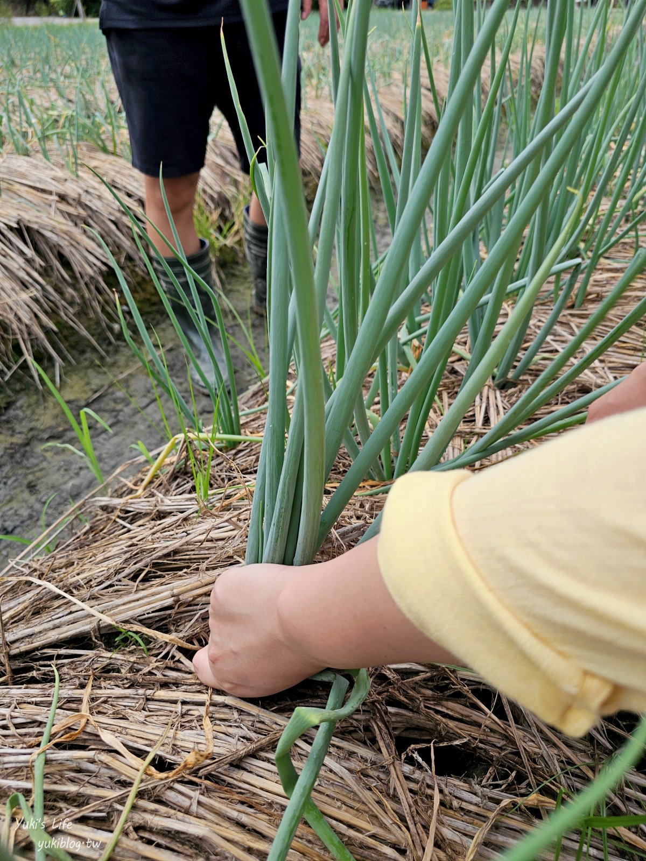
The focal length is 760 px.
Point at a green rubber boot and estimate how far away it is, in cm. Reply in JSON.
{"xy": [183, 315], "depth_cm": 185.2}
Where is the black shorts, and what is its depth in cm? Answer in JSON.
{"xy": [186, 93], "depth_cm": 145.7}
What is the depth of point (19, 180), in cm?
193.1
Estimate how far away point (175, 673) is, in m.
0.80
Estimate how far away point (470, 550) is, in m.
0.51
